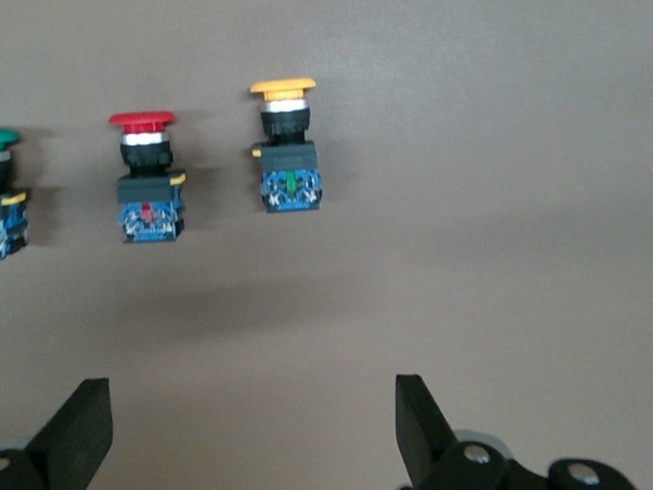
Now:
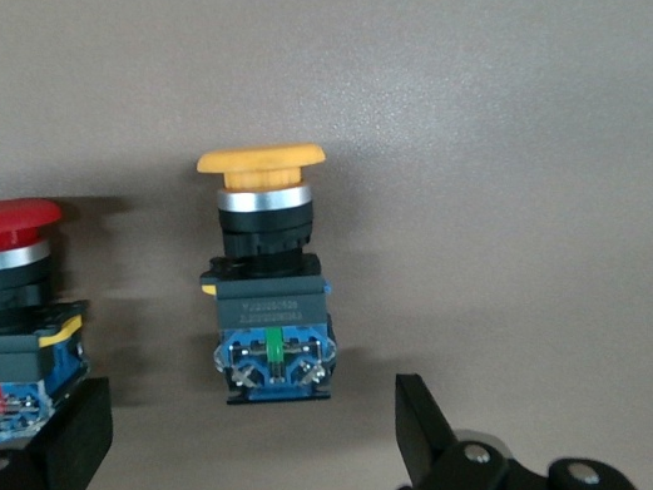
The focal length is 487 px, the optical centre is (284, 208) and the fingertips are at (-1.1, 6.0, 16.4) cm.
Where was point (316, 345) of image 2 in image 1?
[312, 181]
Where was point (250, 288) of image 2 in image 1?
[277, 151]
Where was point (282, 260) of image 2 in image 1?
[294, 137]
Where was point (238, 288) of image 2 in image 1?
[272, 151]
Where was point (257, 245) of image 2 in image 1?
[281, 128]
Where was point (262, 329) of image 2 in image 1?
[285, 172]
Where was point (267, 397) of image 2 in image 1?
[287, 208]
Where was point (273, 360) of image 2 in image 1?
[290, 189]
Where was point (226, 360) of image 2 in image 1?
[266, 189]
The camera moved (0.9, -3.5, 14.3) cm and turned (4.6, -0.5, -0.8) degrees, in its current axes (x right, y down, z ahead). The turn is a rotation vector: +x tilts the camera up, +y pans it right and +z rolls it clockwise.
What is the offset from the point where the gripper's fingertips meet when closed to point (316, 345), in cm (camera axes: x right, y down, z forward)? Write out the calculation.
Same point in image 1: (312, 181)
Lens distortion: small
Corrected for the turn = (312, 181) rotated by (-4.6, 0.5, 0.8) degrees = (316, 221)
Disparity in y = 221 - 345 = -124 px
Pixels from centre = 221 - 208 = 13 px
Depth = (focal length * move down - pixels from centre * move ahead) / disparity = (487 * (-3.5) - 13 * 14.3) / (-124) = (-1704.5 - 185.9) / (-124) = -1890.4 / (-124) = 15.2 cm
Right of the camera = (x - centre x) * depth / focal length = (316 - 284) * 15.2 / 487 = 1.0 cm
Down from the camera = (y - centre y) * depth / focal length = (345 - 208) * 15.2 / 487 = 4.3 cm
Offset = (right, down, depth) - fingertips = (1.0, 4.3, 15.2) - (-1.1, 6.0, 16.4) = (2.1, -1.7, -1.2) cm
Would closing now pinch that exact spot? maybe
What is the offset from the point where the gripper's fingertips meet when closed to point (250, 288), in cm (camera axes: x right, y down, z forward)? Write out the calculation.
Same point in image 1: (277, 151)
Lens distortion: small
Corrected for the turn = (277, 151) rotated by (-4.6, 0.5, 0.8) degrees = (282, 190)
Disparity in y = 190 - 288 = -98 px
Pixels from centre = 190 - 208 = -18 px
Depth = (focal length * move down - pixels from centre * move ahead) / disparity = (487 * (-3.5) - (-18) * 14.3) / (-98) = (-1704.5 - (-257.4)) / (-98) = -1447.1 / (-98) = 14.8 cm
Right of the camera = (x - centre x) * depth / focal length = (250 - 284) * 14.8 / 487 = -1.0 cm
Down from the camera = (y - centre y) * depth / focal length = (288 - 208) * 14.8 / 487 = 2.4 cm
Offset = (right, down, depth) - fingertips = (-1.0, 2.4, 14.8) - (-1.1, 6.0, 16.4) = (0.1, -3.6, -1.6) cm
Would closing now pinch that exact spot? no
